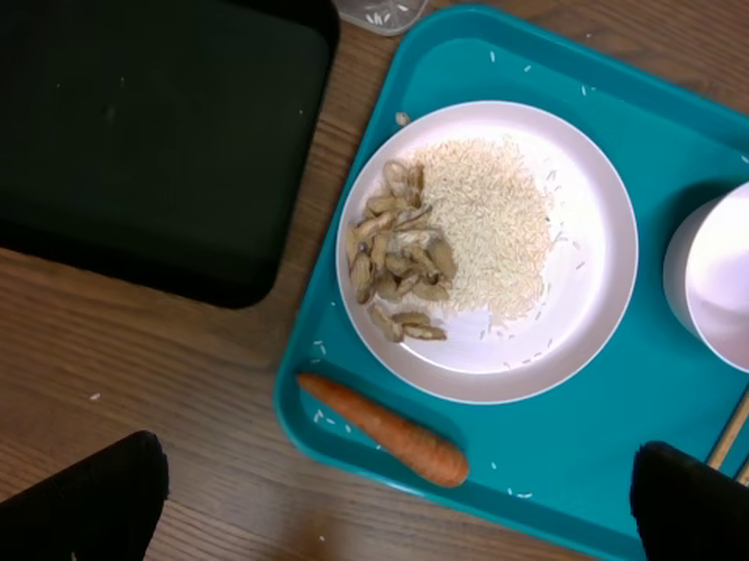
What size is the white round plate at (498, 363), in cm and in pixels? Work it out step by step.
Actual span: about 18.9 cm
Edge pixels: (486, 102), (486, 402)
Span in the image = 402 - 102 = 300 px
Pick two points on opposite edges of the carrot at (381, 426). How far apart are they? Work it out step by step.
Actual span: about 12.6 cm
Edge pixels: (298, 375), (465, 478)
Span in the image = sqrt((465 - 298)^2 + (478 - 375)^2) = 196 px
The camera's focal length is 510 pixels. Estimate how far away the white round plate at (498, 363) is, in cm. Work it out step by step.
Distance = focal length * actual span / span in the image = 510 * 18.9 / 300 = 32.1 cm
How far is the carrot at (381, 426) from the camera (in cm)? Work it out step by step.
Distance = focal length * actual span / span in the image = 510 * 12.6 / 196 = 32.8 cm
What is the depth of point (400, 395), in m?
0.34
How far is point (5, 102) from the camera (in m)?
0.31
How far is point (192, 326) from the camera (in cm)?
33.1
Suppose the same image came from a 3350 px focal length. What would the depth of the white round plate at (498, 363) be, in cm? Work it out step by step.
Distance = focal length * actual span / span in the image = 3350 * 18.9 / 300 = 211.0 cm
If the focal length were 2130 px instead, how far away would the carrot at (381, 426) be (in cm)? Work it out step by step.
Distance = focal length * actual span / span in the image = 2130 * 12.6 / 196 = 136.9 cm
